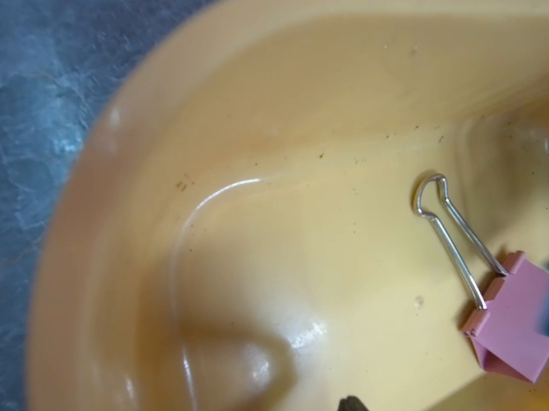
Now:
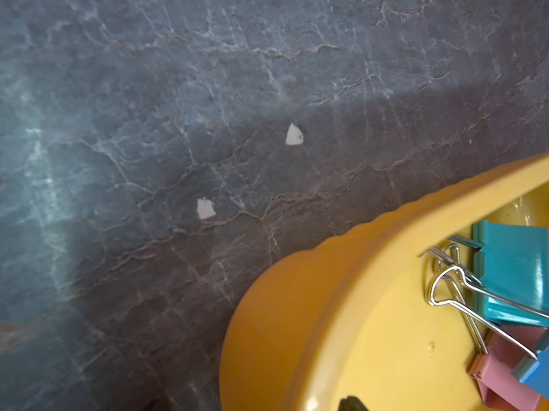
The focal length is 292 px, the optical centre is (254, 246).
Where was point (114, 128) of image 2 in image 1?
[80, 61]
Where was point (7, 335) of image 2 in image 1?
out of view
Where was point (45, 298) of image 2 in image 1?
[11, 239]
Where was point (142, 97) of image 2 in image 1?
[110, 27]
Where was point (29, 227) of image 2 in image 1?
out of view
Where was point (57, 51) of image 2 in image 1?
out of view
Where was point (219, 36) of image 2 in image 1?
out of view
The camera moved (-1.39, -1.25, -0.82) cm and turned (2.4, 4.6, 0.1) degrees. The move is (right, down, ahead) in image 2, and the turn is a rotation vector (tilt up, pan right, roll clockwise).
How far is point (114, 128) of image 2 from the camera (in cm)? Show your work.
In image 1: (80, 61)
Lens distortion: small, but non-square pixels can throw off triangulation
Depth by eye ≈ 9.1 cm
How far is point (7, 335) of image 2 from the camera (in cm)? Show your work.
In image 1: out of view, so can't triangulate
Depth by eye ≈ 8.0 cm
